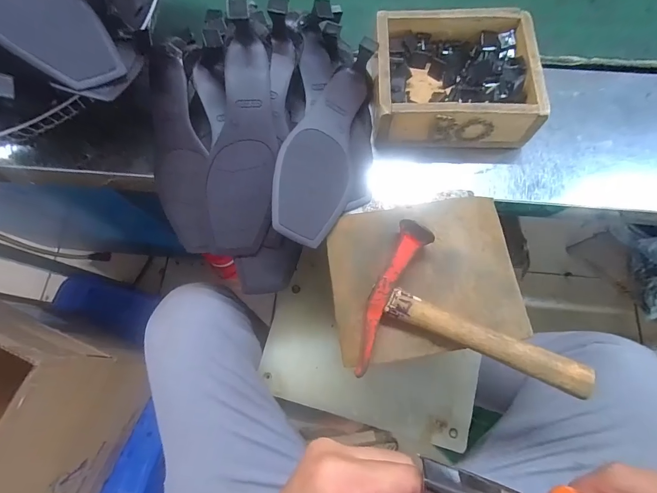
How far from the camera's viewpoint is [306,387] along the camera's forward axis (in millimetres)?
467

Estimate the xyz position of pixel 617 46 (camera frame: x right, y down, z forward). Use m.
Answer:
(0.410, -0.284, 0.494)

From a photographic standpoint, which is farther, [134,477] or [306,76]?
[134,477]

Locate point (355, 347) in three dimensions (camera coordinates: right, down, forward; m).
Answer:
(0.025, 0.096, 0.331)

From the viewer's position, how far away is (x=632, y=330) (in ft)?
3.68

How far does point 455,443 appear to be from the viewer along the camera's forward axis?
0.44 meters

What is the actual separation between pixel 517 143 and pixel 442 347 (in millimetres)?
260

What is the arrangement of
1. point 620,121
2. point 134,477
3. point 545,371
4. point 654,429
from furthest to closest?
point 134,477 > point 620,121 > point 654,429 > point 545,371

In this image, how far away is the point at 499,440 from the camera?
1.404 ft

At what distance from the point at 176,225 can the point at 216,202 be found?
65 millimetres

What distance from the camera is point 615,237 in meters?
1.05

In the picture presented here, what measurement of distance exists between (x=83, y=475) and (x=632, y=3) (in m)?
1.24

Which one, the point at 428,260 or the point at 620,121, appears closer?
the point at 428,260

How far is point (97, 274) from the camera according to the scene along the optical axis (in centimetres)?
105.8

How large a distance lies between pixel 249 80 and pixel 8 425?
0.56m

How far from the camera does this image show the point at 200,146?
39.8cm

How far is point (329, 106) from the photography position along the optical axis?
1.299 feet

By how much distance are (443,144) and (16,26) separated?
0.43 m

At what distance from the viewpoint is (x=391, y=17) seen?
0.42 meters

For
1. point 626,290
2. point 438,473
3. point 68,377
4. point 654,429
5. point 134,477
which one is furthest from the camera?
point 626,290

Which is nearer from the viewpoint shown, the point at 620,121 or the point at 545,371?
the point at 545,371

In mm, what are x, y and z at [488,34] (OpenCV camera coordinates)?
(199, -264, 433)

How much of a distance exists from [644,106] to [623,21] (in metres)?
0.17
